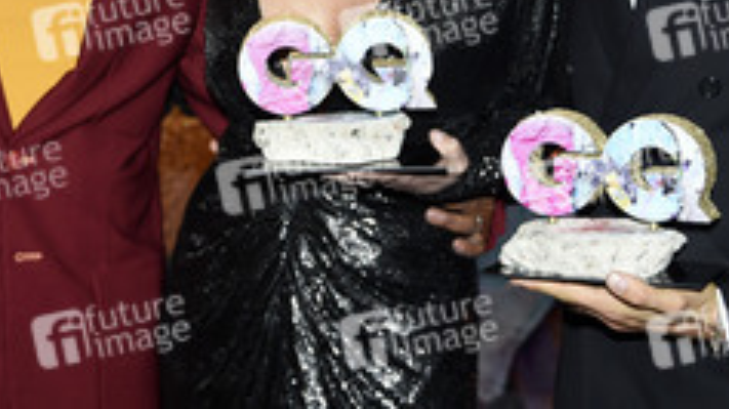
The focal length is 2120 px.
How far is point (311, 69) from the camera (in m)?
1.940
